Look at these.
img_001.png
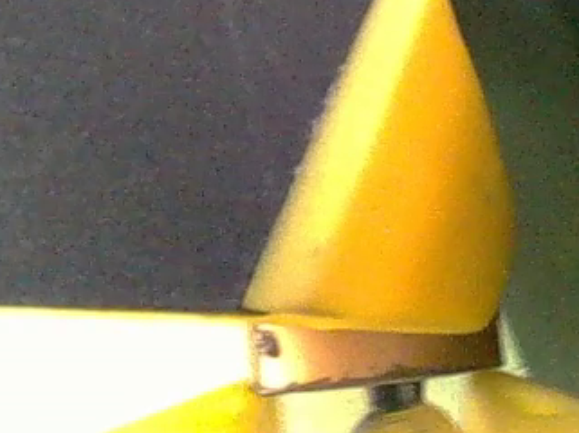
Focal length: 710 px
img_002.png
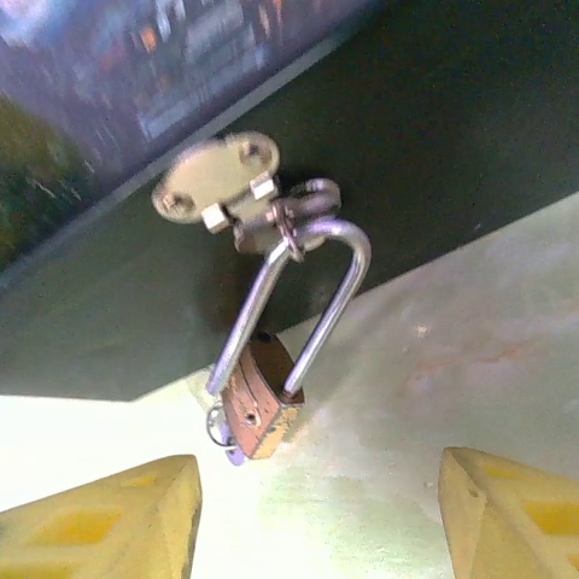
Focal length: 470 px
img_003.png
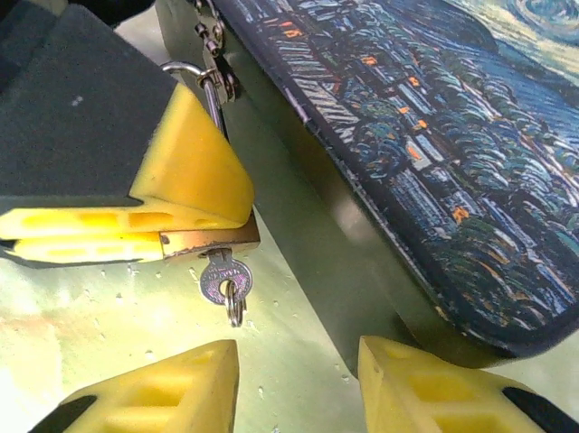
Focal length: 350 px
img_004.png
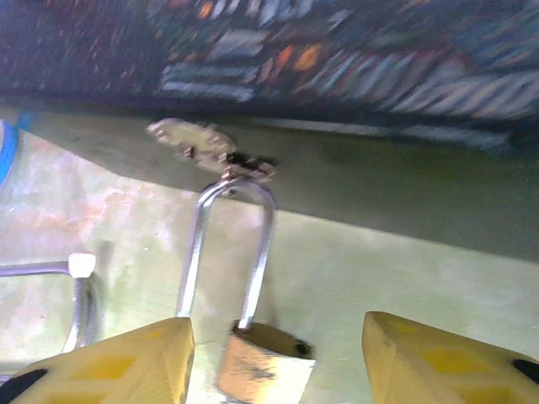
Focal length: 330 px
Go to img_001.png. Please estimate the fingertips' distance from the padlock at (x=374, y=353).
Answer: About 22mm.
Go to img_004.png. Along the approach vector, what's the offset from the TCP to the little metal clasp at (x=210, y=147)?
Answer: 6mm ahead.
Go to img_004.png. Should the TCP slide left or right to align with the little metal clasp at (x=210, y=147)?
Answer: Left!
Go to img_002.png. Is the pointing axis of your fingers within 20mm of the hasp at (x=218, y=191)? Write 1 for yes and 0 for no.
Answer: 0
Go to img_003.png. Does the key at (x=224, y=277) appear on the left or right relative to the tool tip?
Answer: left
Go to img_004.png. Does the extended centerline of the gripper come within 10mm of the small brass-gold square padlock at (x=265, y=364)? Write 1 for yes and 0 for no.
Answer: 0
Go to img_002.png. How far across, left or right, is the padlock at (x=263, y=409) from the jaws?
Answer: Roughly 15mm to the left.
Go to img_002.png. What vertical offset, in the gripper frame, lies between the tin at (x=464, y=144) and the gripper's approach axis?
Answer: Looks like 60mm up.
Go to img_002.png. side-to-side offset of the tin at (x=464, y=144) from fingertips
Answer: 28mm to the right or so.
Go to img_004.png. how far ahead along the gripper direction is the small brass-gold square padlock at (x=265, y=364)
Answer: 8mm from the fingertips.
